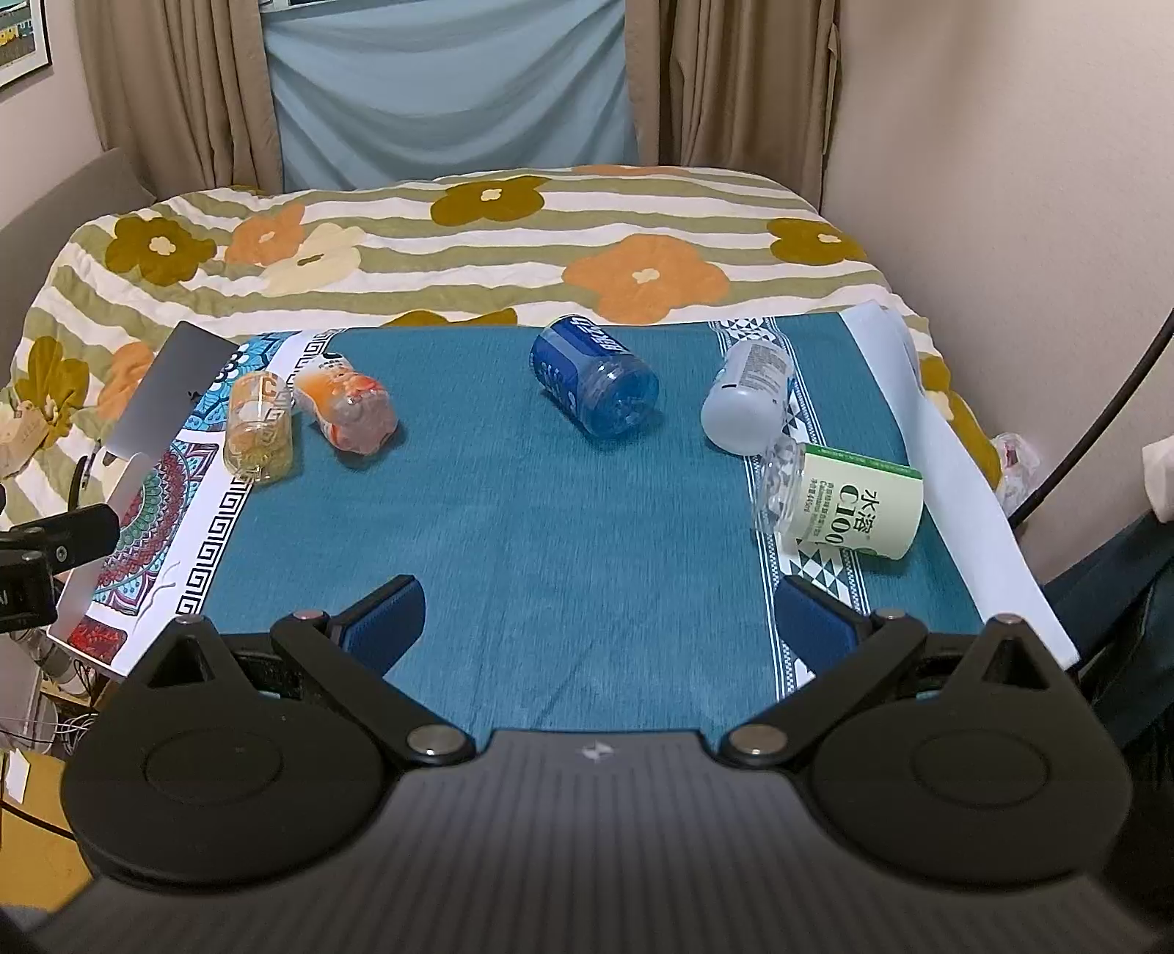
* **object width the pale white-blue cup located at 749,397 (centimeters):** 6
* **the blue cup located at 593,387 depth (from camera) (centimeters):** 38
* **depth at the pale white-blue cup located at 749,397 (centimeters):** 37
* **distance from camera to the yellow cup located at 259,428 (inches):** 14
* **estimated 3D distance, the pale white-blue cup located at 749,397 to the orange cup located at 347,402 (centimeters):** 29
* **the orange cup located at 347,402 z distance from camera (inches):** 15
